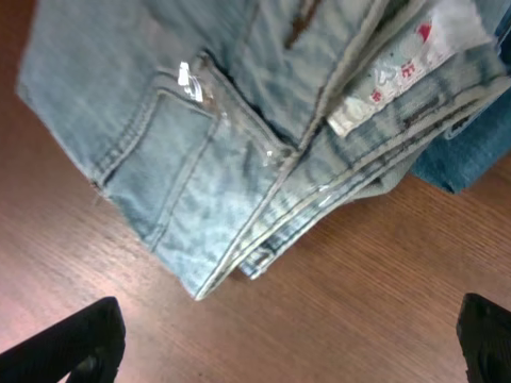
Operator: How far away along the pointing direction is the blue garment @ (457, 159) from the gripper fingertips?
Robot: 6.9 centimetres
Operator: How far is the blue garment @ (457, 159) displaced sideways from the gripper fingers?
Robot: right 7.1 centimetres
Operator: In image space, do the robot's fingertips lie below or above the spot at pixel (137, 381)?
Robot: above
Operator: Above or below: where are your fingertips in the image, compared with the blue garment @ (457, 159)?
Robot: below
